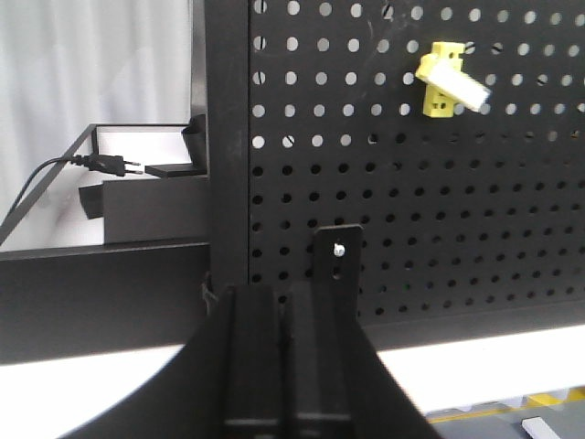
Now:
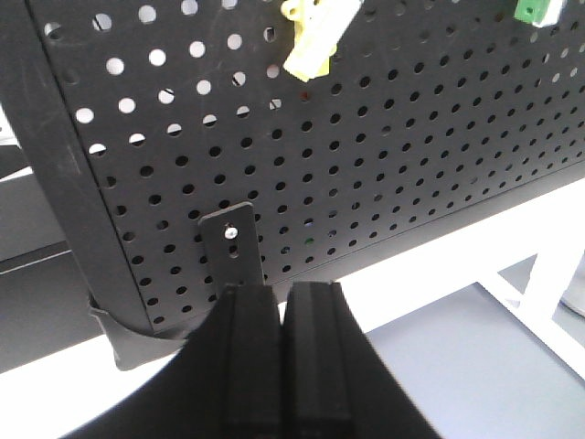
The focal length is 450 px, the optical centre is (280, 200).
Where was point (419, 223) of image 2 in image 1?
[516, 304]
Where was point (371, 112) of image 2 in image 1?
[482, 168]
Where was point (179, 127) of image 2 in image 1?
[321, 139]
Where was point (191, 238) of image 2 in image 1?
[304, 246]
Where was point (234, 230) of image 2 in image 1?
[342, 249]
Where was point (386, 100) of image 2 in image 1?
[497, 159]
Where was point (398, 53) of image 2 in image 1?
[512, 119]
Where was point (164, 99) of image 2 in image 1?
[317, 112]
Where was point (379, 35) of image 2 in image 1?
[497, 99]
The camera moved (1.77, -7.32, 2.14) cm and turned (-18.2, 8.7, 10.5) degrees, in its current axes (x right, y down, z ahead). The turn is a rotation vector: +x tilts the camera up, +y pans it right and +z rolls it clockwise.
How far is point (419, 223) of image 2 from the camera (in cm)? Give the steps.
Same point in image 1: (516, 304)
Lens distortion: small
Corrected for the turn = (516, 304) rotated by (18.2, -8.7, -10.5) degrees = (434, 122)
Shift in y = 122 - 223 = -101 px
Pixels from centre = 122 - 200 = -78 px
Depth = (focal length * move down - pixels from centre * move ahead) / shift = (450 * (-7.32) - (-78) * 2.14) / (-101) = (-3294 - (-166.92)) / (-101) = -3127.08 / (-101) = 31.0 cm
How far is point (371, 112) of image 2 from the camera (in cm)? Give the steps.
Same point in image 1: (482, 168)
Lens distortion: small
Corrected for the turn = (482, 168) rotated by (18.2, -8.7, -10.5) degrees = (395, -10)
Shift in y = -10 - 112 = -122 px
Pixels from centre = -10 - 200 = -210 px
Depth = (focal length * move down - pixels from centre * move ahead) / shift = (450 * (-7.32) - (-210) * 2.14) / (-122) = (-3294 - (-449.4)) / (-122) = -2844.6 / (-122) = 23.3 cm
